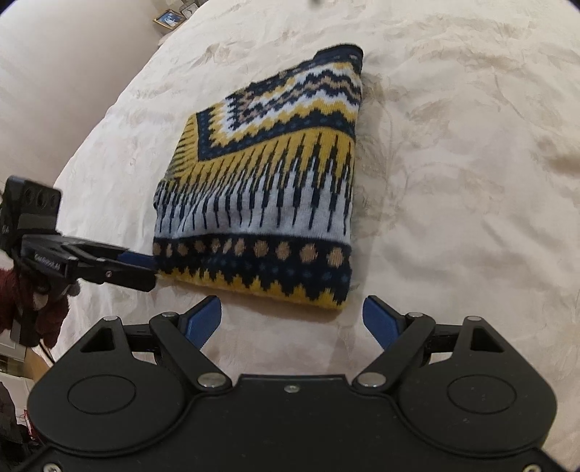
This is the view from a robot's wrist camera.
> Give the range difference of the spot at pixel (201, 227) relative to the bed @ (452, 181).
about 1.9 inches
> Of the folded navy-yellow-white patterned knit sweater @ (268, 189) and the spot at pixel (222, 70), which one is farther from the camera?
the spot at pixel (222, 70)
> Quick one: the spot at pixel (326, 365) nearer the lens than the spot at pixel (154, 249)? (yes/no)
yes
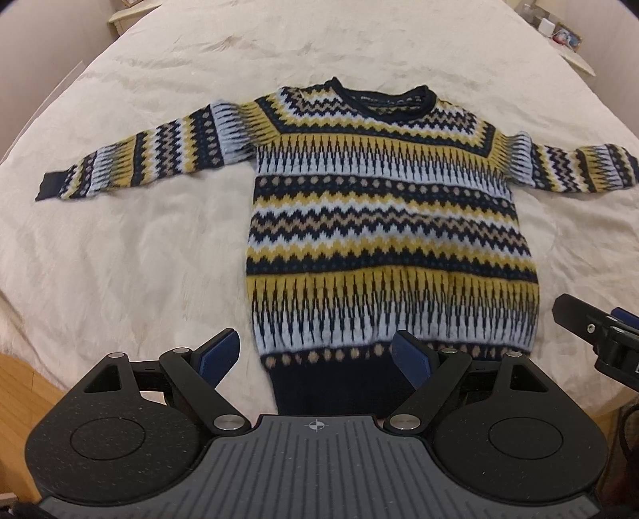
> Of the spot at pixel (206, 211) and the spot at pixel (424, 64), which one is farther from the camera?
the spot at pixel (424, 64)
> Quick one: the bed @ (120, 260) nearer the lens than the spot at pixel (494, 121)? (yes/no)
yes
